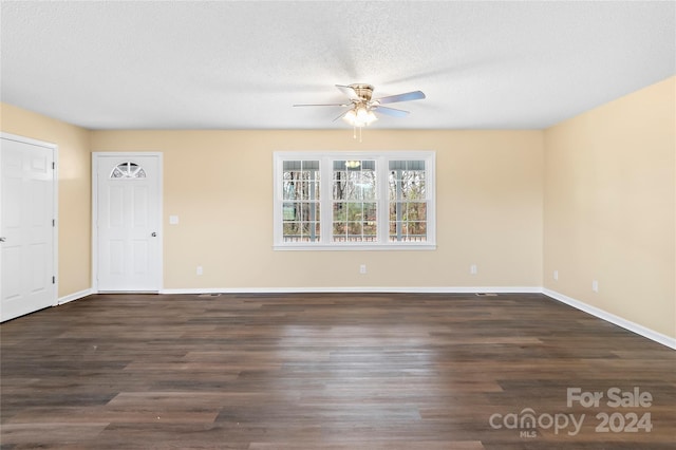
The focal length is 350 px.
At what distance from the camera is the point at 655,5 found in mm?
2119

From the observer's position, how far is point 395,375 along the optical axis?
2.65 metres

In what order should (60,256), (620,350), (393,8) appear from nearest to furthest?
1. (393,8)
2. (620,350)
3. (60,256)

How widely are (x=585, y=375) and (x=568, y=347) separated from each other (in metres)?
0.62

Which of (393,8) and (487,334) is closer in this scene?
(393,8)

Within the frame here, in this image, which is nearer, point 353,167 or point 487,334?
point 487,334

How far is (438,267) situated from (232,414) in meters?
3.96

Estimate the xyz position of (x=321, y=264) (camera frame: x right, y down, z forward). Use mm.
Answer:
(-252, 609, 5441)

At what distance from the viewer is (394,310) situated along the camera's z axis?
4.46 m

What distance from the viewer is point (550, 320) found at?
13.2ft

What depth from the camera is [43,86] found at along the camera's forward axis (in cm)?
346

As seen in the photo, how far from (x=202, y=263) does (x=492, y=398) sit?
4.38m

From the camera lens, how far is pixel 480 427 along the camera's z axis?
6.64ft

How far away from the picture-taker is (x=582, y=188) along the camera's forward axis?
4496 mm

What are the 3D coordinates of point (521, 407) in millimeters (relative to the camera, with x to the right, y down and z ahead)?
(1150, 1144, 2221)

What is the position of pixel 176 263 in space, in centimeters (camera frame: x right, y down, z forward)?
(-244, 58, 537)

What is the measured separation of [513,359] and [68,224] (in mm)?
5707

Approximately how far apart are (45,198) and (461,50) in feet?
17.0

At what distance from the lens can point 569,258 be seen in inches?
187

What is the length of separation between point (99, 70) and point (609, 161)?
5.28 meters

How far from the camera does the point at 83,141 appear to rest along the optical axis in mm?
5219

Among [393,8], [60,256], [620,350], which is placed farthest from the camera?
[60,256]

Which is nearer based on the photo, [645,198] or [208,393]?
[208,393]
